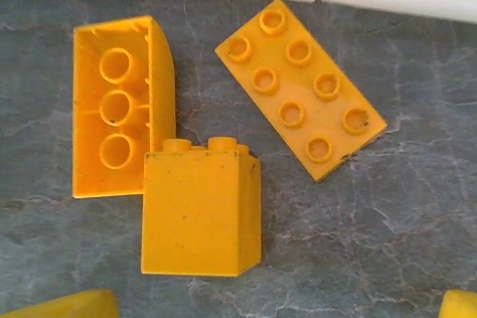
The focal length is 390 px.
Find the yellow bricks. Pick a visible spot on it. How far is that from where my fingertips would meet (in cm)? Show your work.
Where the fingertips would meet: at (279, 309), depth: about 9.3 cm
Yellow bricks: at (197, 216), depth: about 12.1 cm
Ahead = object depth - fingertip depth = 12.1 - 9.3 = 2.8 cm
Right of the fingertips: about -2.5 cm
Down from the fingertips: about -1.8 cm
Total distance = sqrt(ahead^2 + right^2 + down^2) = sqrt(2.8^2 + (-2.5)^2 + (-1.8)^2) = 4.2 cm
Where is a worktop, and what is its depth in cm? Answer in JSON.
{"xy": [456, 216], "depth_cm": 13.7}
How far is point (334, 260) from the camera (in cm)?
14.3
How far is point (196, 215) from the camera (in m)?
0.121
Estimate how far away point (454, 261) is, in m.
0.136
